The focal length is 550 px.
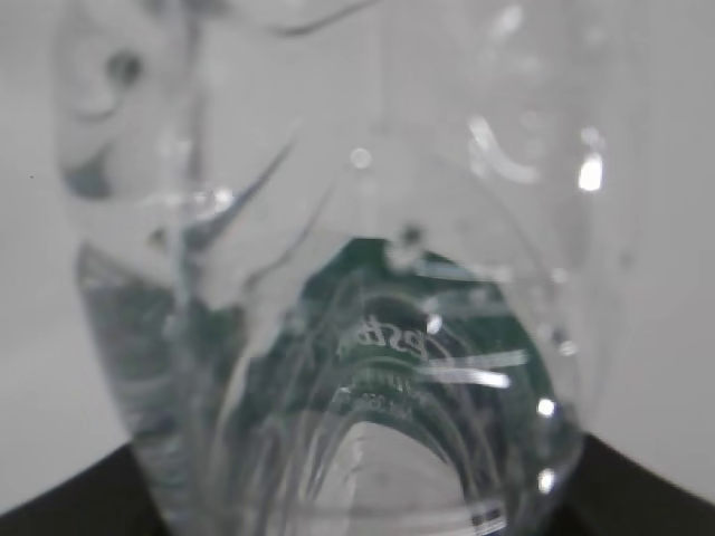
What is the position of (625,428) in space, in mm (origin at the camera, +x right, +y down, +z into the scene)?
(175, 119, 364)

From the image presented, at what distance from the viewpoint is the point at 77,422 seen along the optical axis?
270 millimetres

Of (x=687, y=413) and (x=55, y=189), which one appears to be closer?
(x=55, y=189)

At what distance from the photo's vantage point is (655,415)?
1.211 feet

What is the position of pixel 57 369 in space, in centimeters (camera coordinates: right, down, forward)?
(-13.7, 5.5, 25.0)

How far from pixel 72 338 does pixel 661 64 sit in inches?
15.55

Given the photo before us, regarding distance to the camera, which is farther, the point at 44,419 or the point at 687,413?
the point at 687,413

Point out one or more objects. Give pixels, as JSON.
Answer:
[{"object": "bottle", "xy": [369, 334]}]

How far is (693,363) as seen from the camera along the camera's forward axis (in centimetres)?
37.1

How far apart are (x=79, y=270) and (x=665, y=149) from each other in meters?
0.36

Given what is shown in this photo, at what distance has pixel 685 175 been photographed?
0.37m

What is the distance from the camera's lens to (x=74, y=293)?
0.833ft

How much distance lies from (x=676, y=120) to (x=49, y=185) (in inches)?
14.80

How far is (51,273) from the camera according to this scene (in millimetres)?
239

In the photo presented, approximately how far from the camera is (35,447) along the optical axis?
243 millimetres

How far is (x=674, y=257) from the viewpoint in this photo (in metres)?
0.37

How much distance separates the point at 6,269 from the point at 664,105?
15.43 inches
